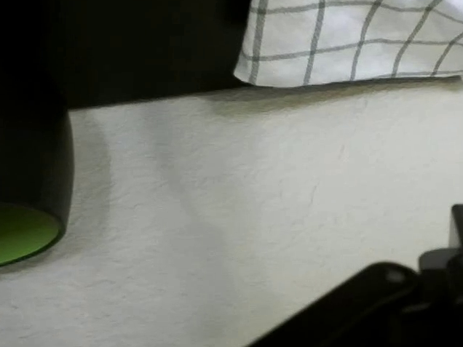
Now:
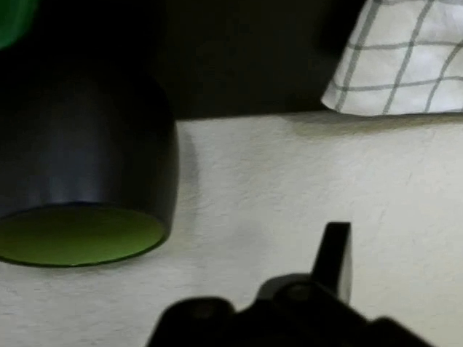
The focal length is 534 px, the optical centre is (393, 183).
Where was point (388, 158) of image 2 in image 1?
[318, 132]
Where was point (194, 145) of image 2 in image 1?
[103, 133]
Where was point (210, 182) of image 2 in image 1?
[123, 171]
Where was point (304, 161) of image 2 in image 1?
[226, 141]
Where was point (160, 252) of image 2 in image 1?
[68, 249]
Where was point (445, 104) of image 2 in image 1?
[371, 70]
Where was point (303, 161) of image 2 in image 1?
[226, 141]
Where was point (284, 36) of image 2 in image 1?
[180, 5]
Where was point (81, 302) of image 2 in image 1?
out of view
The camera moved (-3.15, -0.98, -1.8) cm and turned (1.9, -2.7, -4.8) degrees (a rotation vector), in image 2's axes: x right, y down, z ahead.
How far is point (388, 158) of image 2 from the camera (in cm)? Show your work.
Match in image 1: (318, 132)
Lens distortion: small
With the camera's turn undone = (318, 132) rotated by (-1.9, 2.7, 4.8) degrees = (347, 145)
Shift in x = 347 - 388 = -41 px
Pixels from centre = 347 - 393 = -46 px
Depth = (focal length × move right - pixels from centre × move ahead) / shift = (534 × (-3.15) - (-46) × (-1.8)) / (-41) = (-1682.1 - 82.8) / (-41) = -1764.9 / (-41) = 43.0 cm
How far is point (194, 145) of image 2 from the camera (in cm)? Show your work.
Match in image 1: (103, 133)
Lens distortion: small
With the camera's turn undone = (103, 133) rotated by (-1.9, 2.7, 4.8) degrees = (140, 129)
Shift in x = 140 - 194 = -54 px
Pixels from centre = 140 - 393 = -253 px
Depth = (focal length × move right - pixels from centre × move ahead) / shift = (534 × (-3.15) - (-253) × (-1.8)) / (-54) = (-1682.1 - 455.4) / (-54) = -2137.5 / (-54) = 39.6 cm
